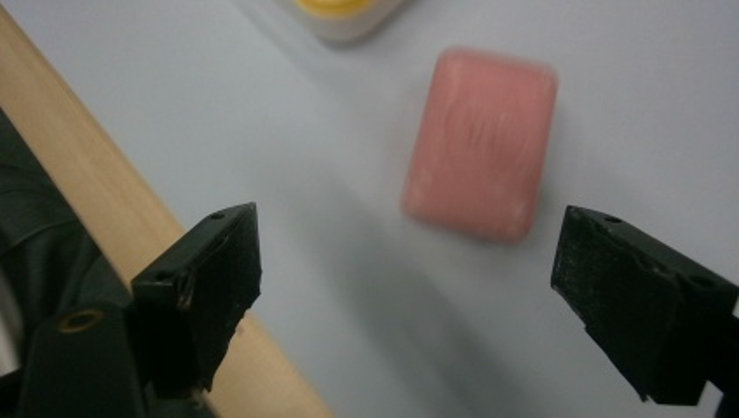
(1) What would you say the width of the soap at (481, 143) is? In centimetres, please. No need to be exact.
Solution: Something like 5 centimetres.
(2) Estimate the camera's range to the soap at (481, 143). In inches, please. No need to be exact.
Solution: About 6 inches.
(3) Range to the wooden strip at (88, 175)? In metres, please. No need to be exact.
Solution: The depth is 0.20 metres.
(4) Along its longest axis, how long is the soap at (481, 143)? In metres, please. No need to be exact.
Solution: It's about 0.08 metres long.
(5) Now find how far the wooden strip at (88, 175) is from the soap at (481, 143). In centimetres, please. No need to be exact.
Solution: About 20 centimetres apart.
